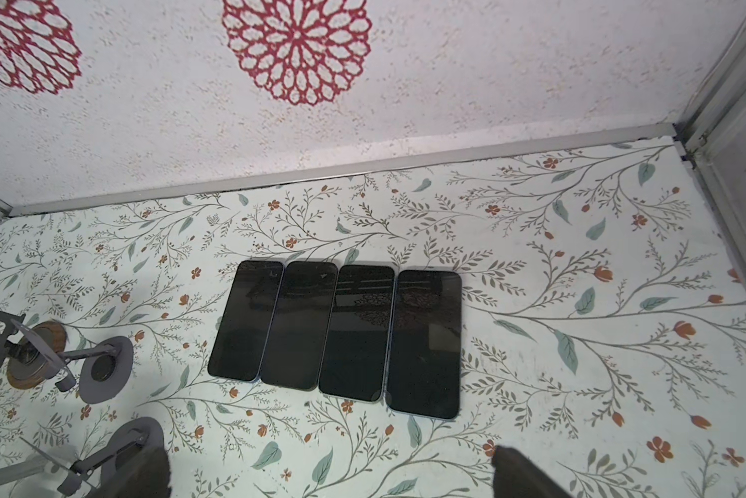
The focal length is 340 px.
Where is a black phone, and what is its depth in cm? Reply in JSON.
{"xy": [427, 311], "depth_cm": 36.6}
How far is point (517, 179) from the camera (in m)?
0.418
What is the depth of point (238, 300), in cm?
43.7
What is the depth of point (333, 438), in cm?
34.4
